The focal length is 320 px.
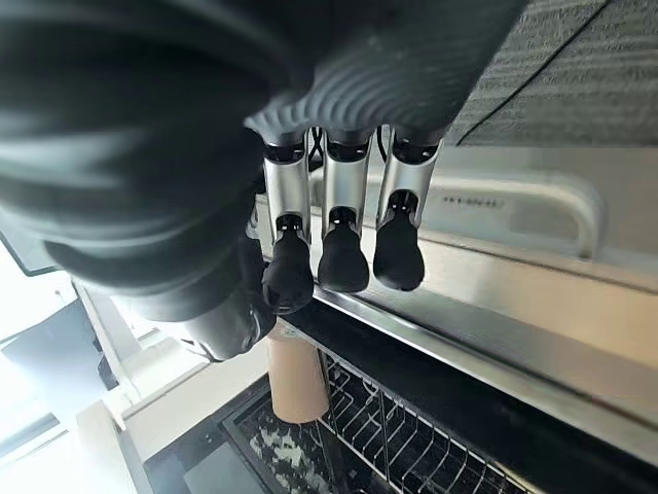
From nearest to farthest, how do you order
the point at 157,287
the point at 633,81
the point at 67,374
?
1. the point at 157,287
2. the point at 633,81
3. the point at 67,374

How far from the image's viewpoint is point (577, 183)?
0.092m

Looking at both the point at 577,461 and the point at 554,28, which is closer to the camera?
the point at 577,461

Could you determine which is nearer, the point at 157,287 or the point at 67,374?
the point at 157,287

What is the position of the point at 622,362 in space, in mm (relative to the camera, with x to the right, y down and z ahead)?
(91, 29, 95)

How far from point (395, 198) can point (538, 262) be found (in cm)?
5.6

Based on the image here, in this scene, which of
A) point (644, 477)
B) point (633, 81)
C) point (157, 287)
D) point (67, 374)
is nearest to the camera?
point (157, 287)

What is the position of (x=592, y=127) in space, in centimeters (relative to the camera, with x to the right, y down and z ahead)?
(47.4, -23.1, 54.8)

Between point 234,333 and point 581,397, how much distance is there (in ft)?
0.357

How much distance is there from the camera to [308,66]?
0.057 m

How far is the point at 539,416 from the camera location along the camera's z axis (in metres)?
0.110

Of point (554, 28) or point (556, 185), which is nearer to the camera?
point (556, 185)

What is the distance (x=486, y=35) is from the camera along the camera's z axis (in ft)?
0.195

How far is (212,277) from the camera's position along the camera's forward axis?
78mm

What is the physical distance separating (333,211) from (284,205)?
0.021 metres

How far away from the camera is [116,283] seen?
61 millimetres

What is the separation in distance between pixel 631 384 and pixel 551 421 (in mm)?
26

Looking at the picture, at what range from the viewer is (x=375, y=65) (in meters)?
0.063

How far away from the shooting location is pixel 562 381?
0.340 feet

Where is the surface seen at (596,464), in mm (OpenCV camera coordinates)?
(85, 60, 95)

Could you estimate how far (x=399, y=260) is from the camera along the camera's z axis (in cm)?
11.1

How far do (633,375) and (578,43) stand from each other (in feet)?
2.144

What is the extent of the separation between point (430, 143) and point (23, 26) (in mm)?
102
